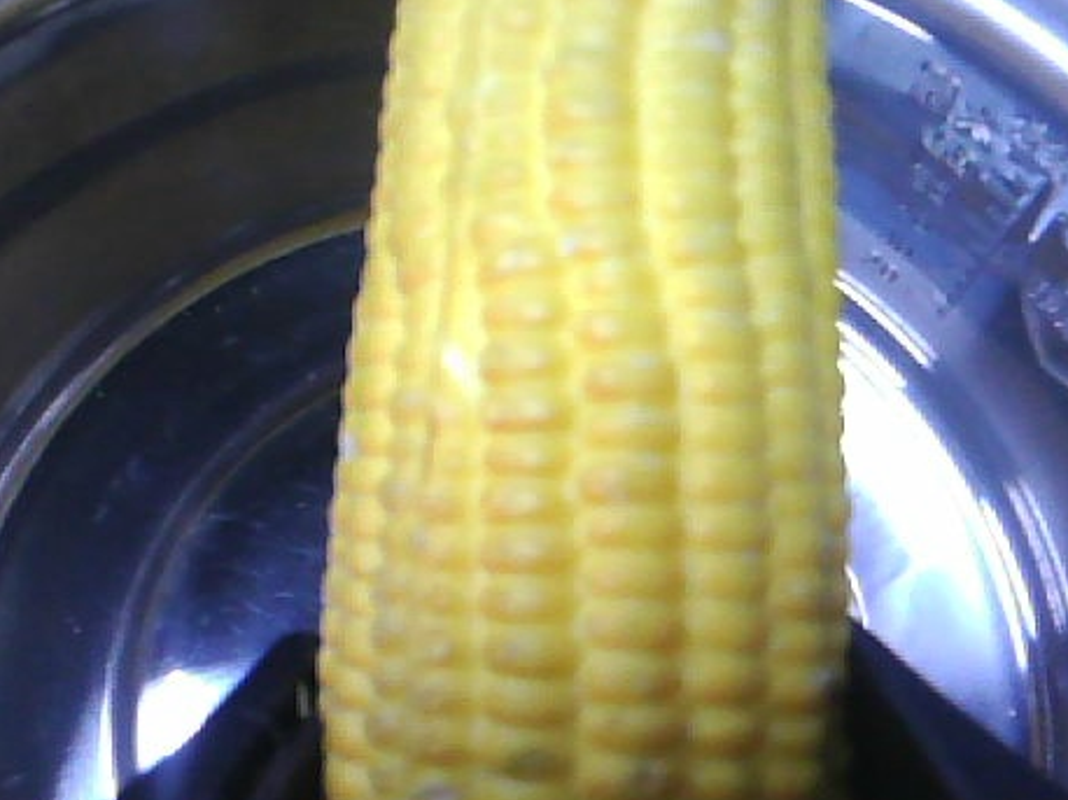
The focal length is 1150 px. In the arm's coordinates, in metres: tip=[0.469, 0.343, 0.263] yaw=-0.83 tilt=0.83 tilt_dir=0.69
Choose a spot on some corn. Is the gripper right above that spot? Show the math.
Corn: pixel (584, 621)
Going straight down, the gripper lands at: (577, 712)
Gap right in the picture ≈ -0.001 m
Gap up in the picture ≈ 0.000 m
Picture right, in the arm's axes = (cos(yaw), sin(yaw)) = (cos(-0.83), sin(-0.83)) = (0.675, -0.738)
Picture up, in the arm's axes = (-sin(yaw), cos(yaw)) = (0.738, 0.675)
Move = gap right × picture right + gap up × picture up = -0.001 × (0.675, -0.738) + 0.000 × (0.738, 0.675) = (-0.001, 0.001) m
Target = tip + move = (0.469, 0.343) + (-0.001, 0.001) = (0.468, 0.344) m
Length of the move = √((-0.001)² + 0.001²) = 0.001 m
Lined up (within 0.02 m)? 0.001 < 0.02, so yes
